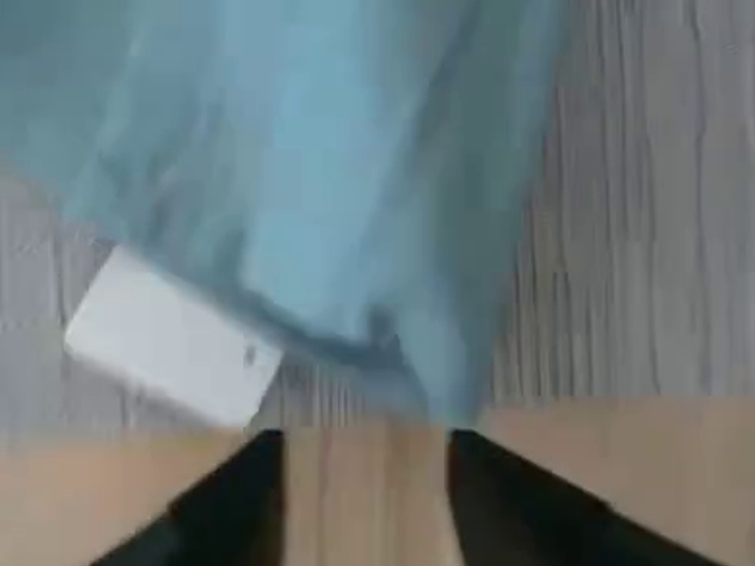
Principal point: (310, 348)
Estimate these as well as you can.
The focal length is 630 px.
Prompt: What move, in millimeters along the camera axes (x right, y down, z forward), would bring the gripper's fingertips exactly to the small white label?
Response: -52, -24, 53

